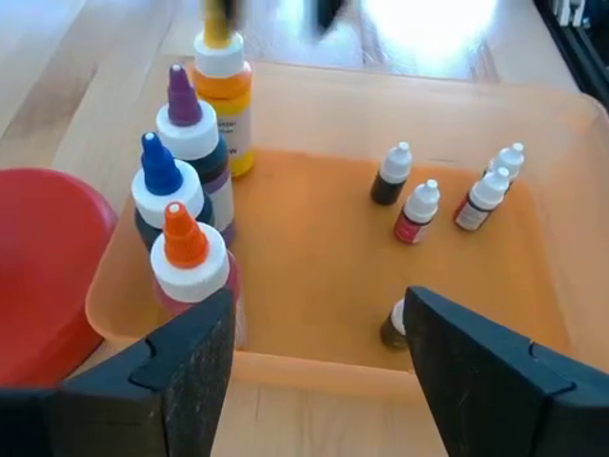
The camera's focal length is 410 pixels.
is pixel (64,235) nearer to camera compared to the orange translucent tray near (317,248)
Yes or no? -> yes
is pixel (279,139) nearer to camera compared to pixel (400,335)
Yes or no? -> no
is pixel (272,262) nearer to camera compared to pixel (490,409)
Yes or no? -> no
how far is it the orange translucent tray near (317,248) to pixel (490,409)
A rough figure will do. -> approx. 195 mm
